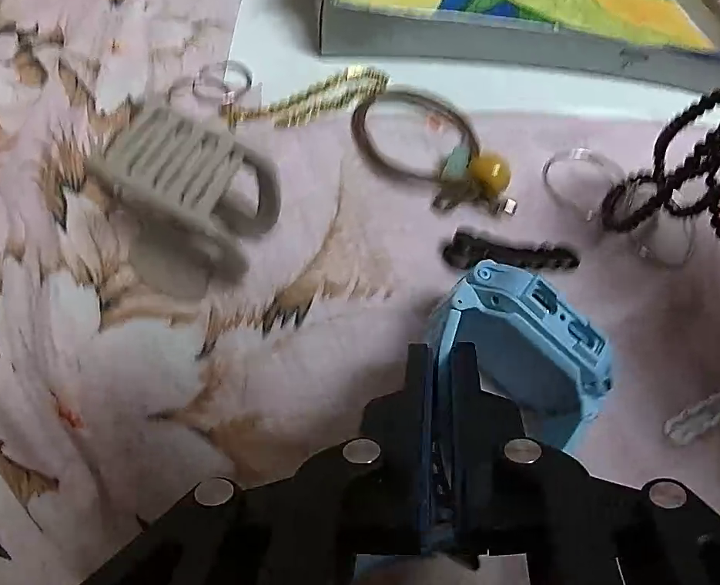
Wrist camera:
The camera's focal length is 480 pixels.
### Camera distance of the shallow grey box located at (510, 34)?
8.1 inches

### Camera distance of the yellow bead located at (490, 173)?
6.9 inches

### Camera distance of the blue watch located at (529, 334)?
4.9 inches

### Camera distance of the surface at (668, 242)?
7.3 inches

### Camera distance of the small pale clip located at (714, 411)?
5.9 inches

